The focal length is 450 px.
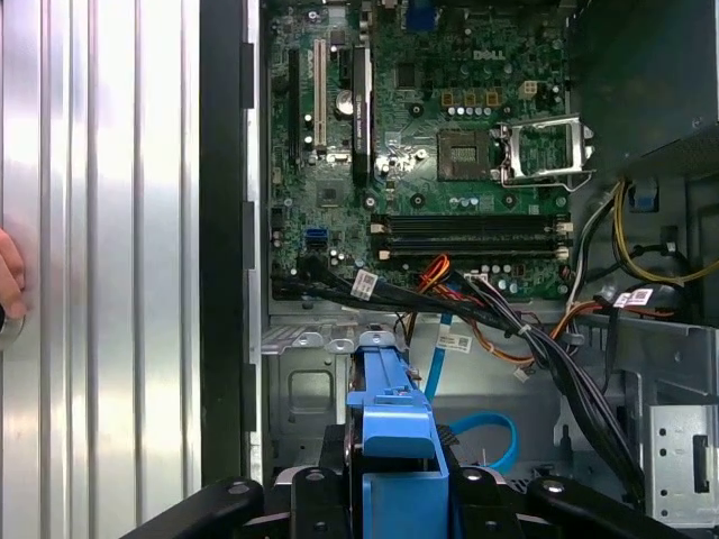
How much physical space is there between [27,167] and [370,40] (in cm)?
30.7

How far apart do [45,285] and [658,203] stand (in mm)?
529

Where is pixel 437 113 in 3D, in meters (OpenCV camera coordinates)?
(0.067, -0.132, 0.367)

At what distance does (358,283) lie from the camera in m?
0.289

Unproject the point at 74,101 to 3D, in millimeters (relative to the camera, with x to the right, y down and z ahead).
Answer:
(-241, -148, 377)

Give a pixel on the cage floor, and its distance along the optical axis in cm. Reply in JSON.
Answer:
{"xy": [301, 387], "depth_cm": 37.3}

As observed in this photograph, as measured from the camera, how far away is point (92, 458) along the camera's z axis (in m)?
0.376

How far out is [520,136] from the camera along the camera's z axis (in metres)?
0.367

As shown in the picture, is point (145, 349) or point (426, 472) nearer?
point (426, 472)

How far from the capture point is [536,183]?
365 mm

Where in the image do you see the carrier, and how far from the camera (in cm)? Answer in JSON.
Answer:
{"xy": [396, 421], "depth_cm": 11.6}

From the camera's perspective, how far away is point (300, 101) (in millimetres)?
360

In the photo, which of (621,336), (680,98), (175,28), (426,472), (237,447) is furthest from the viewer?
(175,28)

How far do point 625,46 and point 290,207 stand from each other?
0.871 feet

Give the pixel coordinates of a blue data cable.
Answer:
[512,439]

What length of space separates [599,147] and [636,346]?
0.493 ft

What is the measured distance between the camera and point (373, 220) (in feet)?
1.137

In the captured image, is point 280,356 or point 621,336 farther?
point 280,356

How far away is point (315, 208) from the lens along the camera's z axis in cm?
36.3

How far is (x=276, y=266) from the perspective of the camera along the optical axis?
358 mm
